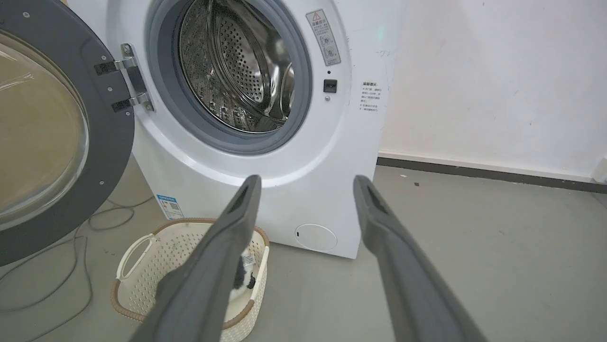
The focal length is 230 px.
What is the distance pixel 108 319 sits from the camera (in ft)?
1.803

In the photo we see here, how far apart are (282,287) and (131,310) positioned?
33.7 cm

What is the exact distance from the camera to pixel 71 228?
448 mm

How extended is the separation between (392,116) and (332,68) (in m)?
0.604

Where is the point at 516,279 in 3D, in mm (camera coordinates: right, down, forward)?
(587, 301, 607)

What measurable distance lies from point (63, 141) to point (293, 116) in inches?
16.62

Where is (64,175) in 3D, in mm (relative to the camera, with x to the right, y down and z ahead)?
(-442, 13, 411)

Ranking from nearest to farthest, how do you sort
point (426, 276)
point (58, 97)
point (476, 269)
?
point (426, 276) < point (58, 97) < point (476, 269)

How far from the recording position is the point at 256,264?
0.550 metres

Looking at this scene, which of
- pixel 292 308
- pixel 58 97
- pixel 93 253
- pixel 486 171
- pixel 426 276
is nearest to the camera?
pixel 426 276

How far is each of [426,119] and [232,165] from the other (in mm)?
745

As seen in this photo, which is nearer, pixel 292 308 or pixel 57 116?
pixel 57 116

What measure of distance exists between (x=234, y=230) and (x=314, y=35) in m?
0.371

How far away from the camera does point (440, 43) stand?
0.743m

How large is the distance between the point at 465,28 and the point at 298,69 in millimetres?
659

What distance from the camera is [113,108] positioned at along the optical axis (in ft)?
1.500

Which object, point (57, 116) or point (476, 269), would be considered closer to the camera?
point (57, 116)

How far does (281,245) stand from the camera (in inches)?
28.45

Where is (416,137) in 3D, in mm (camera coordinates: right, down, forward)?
(462, -128, 936)

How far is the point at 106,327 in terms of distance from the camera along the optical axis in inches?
21.05

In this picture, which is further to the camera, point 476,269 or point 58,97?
point 476,269

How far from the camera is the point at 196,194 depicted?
649 mm

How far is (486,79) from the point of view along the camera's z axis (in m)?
0.763
